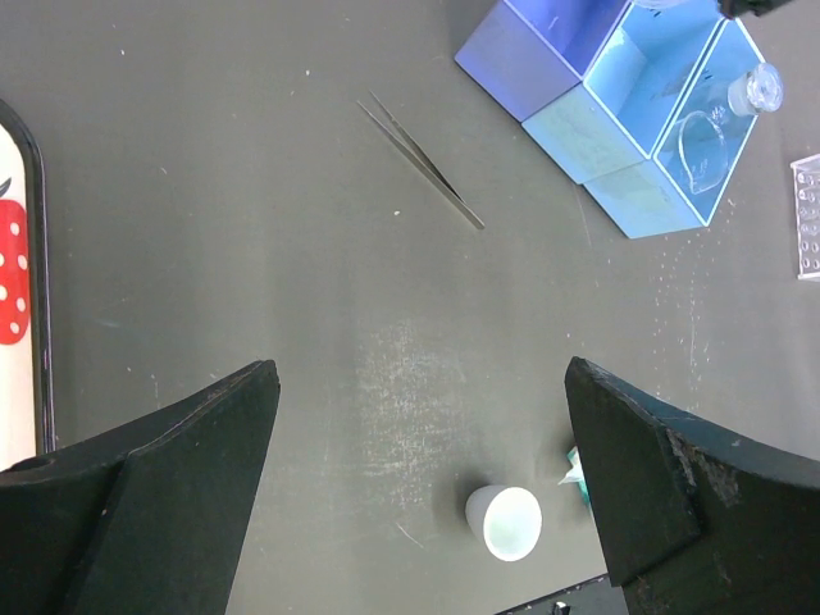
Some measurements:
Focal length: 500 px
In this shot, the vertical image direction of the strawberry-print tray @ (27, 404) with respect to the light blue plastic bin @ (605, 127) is down.
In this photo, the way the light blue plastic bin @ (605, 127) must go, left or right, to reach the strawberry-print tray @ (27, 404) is left.
